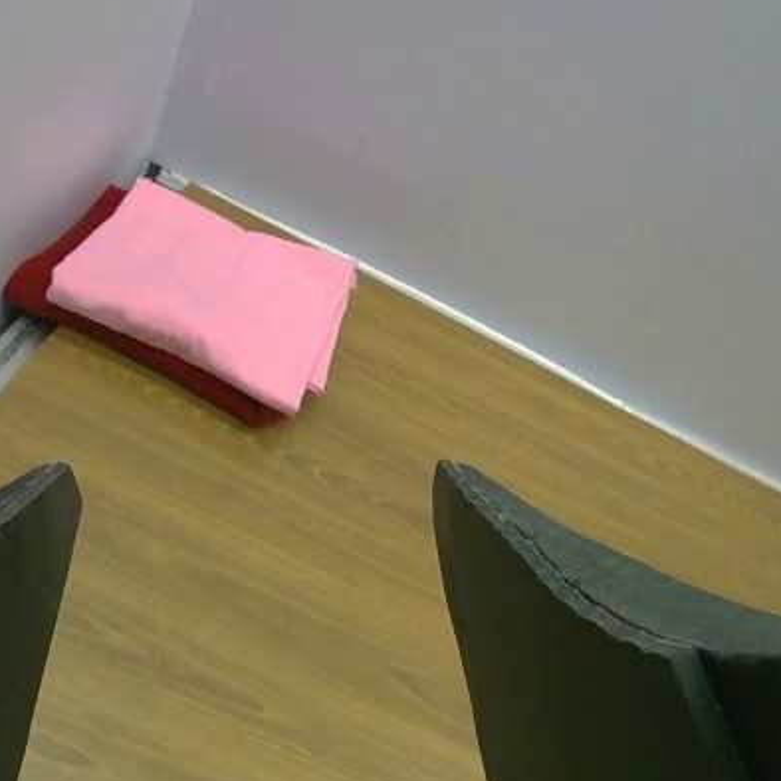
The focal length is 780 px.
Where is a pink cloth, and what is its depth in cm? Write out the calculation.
Location: (246, 306)
Endpoints: (83, 244), (334, 343)
Size in the image = √((334 - 83)² + (343 - 244)²) = 270 px
Real size ≈ 23.6 cm
Depth = focal length · real size / size in the image = 780 · 23.6 / 270 = 68.2 cm
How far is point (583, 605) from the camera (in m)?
0.079
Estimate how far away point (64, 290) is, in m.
0.624
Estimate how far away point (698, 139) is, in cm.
72.4
